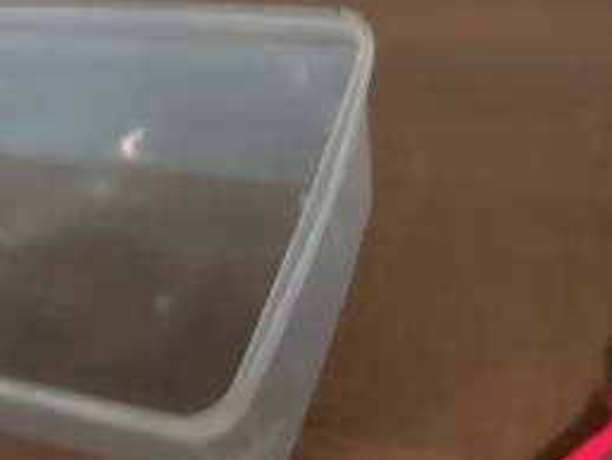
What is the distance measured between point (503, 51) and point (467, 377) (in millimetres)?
200

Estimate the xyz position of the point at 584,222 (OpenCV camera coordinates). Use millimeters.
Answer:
(127, -3, 362)

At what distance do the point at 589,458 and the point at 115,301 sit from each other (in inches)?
9.01

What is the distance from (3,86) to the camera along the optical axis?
0.41 metres

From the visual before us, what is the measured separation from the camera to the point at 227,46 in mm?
341

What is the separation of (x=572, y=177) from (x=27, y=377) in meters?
0.28

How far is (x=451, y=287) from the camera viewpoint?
1.161 feet

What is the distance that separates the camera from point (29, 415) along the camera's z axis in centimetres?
28.3

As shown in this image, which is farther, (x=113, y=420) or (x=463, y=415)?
(x=463, y=415)

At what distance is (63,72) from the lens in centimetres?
38.5

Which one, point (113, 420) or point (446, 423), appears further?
point (446, 423)

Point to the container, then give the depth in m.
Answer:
[75,17], 0.355 m

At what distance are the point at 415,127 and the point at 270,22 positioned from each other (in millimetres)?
120

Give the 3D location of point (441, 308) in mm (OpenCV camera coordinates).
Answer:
(60, 36, 348)

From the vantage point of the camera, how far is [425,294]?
35.4 centimetres

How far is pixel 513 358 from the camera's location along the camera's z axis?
32.7 cm

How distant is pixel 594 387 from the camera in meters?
0.31

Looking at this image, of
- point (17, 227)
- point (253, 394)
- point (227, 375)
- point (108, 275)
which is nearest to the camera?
point (253, 394)
